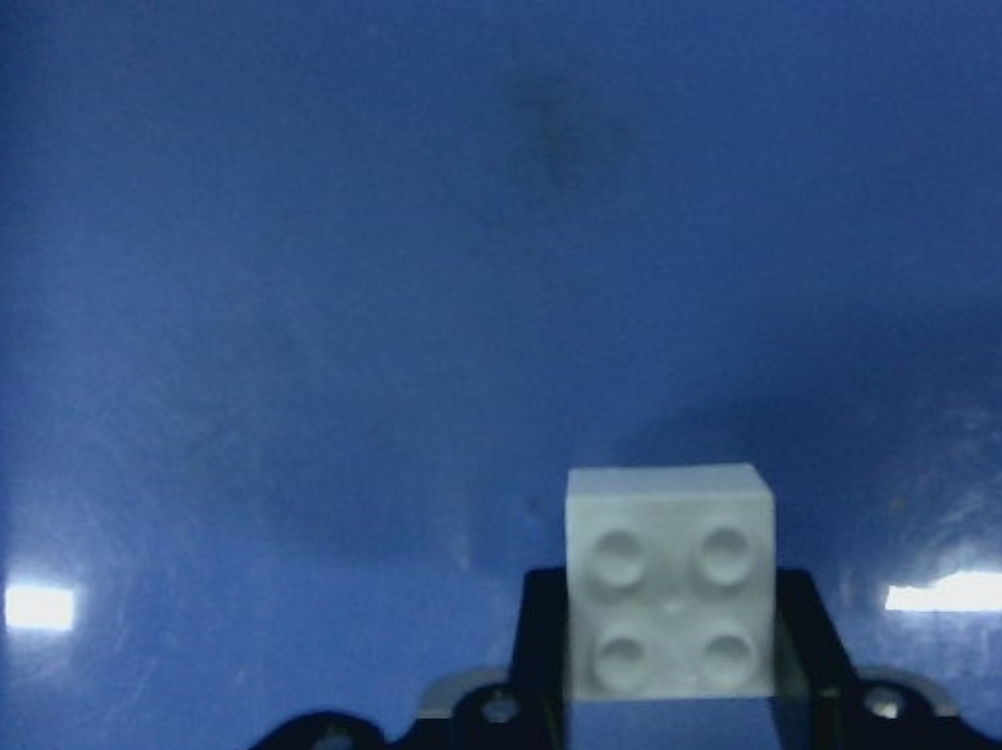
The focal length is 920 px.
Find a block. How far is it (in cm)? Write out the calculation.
Pixel: (668, 543)
Endpoints: (670, 468), (670, 697)
Span in pixels = 697 - 468 = 229 px
Physical span: about 3.6 cm
Distance from the camera = focal length * physical span / span in pixels = 920 * 3.6 / 229 = 14.5 cm
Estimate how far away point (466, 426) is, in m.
0.169
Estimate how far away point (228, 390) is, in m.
0.169
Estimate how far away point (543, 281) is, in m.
0.167
